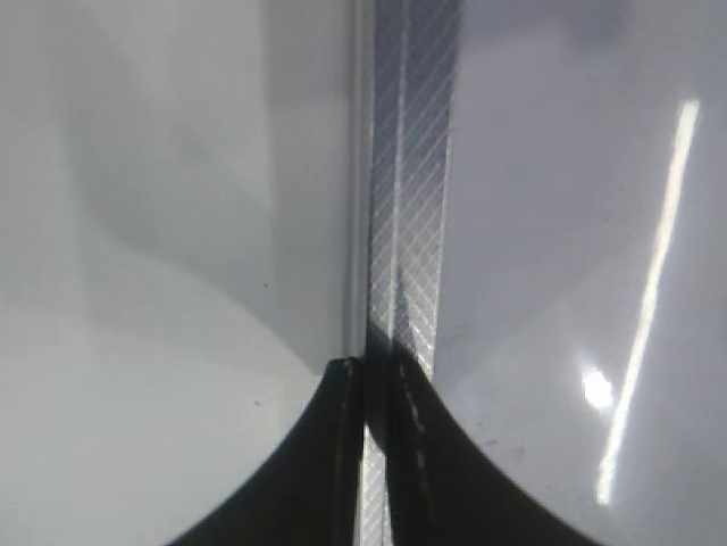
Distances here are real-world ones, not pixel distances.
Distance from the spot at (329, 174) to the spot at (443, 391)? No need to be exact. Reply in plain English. The actual distance between the spot at (443, 391) and the spot at (329, 174) is close to 6 centimetres.
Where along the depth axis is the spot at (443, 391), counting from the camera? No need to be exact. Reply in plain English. Seen from the camera, the spot at (443, 391) lies at a depth of 13 centimetres.
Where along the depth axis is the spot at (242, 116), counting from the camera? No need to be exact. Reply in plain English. The distance from the camera to the spot at (242, 116) is 11 centimetres.
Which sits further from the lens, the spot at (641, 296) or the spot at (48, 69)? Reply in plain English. Comparing the spot at (641, 296) and the spot at (48, 69), the more distant object is the spot at (641, 296).
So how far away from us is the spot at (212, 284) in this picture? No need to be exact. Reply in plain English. The estimated depth of the spot at (212, 284) from the camera is 12 centimetres.
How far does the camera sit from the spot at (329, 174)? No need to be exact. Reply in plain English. Along the camera's viewing axis, the spot at (329, 174) is 11 centimetres out.
